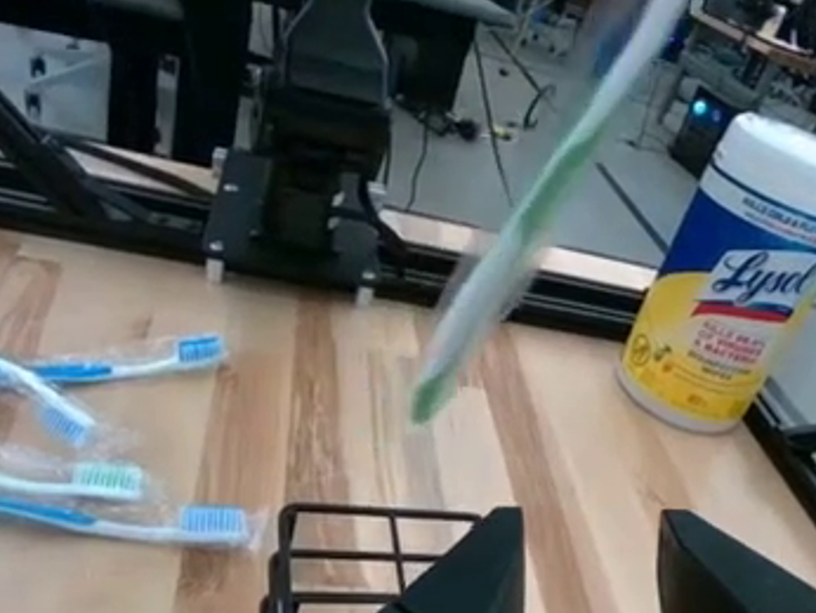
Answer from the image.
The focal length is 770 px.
Q: 4 in forward along the gripper axis — would that still leave it short of the blue-and-white toothbrush at column 213, row 524?
A: Yes
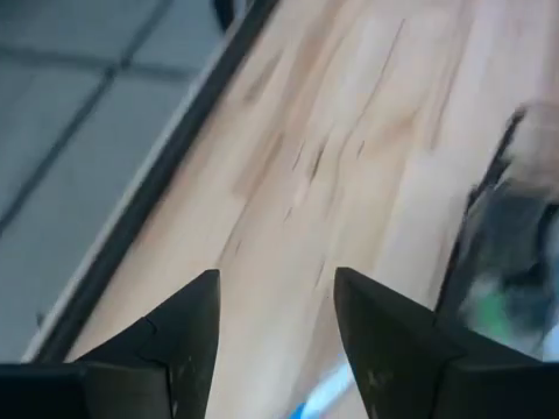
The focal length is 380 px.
Q: 3 in forward along the gripper axis — would that still leave it short of the toothbrush at column 333, row 385?
A: Yes
